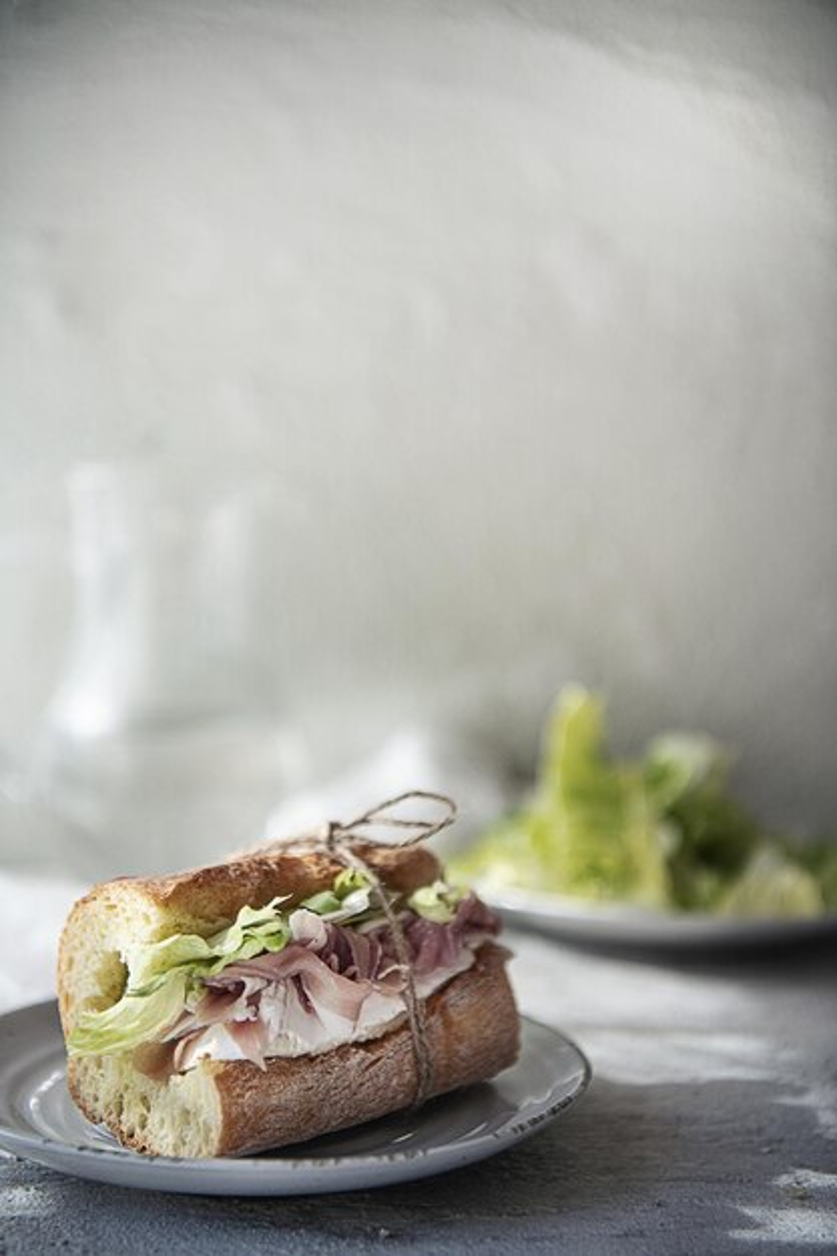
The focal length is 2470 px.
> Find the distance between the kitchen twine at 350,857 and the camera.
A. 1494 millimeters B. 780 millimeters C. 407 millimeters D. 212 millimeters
B
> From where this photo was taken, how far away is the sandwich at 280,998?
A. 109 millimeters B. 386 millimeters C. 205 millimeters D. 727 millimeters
D
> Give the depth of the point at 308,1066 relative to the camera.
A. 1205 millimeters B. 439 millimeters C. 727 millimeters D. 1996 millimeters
C
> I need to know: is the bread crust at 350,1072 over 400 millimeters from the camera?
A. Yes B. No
A
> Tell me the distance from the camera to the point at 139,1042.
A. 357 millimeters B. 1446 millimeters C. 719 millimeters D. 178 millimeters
C
